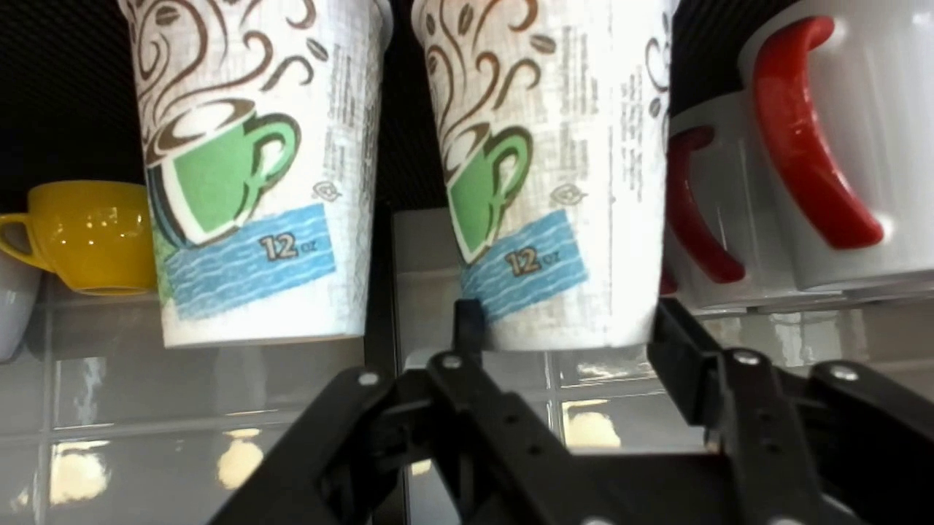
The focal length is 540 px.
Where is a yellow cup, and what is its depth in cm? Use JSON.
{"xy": [95, 237], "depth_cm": 33.1}
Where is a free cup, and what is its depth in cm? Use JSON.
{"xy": [262, 174], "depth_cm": 14.4}
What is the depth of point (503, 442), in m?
0.089
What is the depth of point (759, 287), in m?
0.265
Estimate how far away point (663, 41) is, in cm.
15.9
